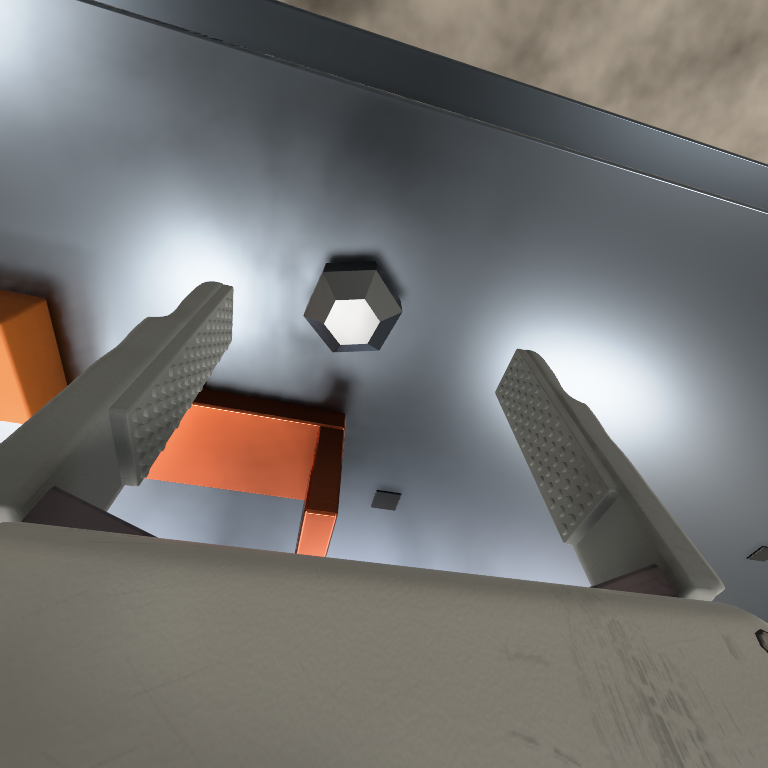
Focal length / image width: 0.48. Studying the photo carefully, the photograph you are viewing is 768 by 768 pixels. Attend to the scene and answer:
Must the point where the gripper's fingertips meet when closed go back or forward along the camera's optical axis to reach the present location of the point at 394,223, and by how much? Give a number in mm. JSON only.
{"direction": "forward", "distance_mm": 61}

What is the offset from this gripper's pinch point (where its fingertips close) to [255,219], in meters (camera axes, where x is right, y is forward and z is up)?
(-0.065, 0.058, 0.072)

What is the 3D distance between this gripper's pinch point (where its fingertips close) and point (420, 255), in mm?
94

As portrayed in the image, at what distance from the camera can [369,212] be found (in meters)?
0.203

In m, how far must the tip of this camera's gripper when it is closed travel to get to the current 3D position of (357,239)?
0.092

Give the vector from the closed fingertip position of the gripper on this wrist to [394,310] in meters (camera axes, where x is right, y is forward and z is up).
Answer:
(0.009, 0.068, 0.026)

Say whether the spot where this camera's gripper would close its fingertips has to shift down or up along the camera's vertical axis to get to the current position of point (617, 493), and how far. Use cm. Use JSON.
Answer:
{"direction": "down", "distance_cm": 4.1}

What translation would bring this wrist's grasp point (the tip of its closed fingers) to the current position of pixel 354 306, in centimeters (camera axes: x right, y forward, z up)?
(-1.3, 5.6, 2.6)

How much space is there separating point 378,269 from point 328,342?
0.163 ft

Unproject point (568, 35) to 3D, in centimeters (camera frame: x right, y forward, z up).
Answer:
(38.7, 80.9, 73.2)

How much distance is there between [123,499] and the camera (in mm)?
321

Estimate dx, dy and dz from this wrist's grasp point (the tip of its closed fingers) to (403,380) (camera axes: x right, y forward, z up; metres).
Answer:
(0.016, 0.117, -0.012)

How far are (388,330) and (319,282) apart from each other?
1.83 inches

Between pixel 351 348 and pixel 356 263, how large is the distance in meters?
0.047

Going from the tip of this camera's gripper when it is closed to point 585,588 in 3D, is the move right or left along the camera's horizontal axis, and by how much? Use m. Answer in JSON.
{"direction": "right", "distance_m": 0.031}

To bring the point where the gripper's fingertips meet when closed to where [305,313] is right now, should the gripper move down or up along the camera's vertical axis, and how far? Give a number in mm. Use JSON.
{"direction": "up", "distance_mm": 25}

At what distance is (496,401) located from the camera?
10.80 inches

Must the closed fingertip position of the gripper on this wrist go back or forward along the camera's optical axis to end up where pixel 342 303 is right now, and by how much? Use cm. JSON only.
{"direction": "forward", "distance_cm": 5.5}

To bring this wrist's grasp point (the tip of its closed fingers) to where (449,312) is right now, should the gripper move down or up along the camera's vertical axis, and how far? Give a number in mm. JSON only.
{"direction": "up", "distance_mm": 29}

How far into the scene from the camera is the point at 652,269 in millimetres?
224
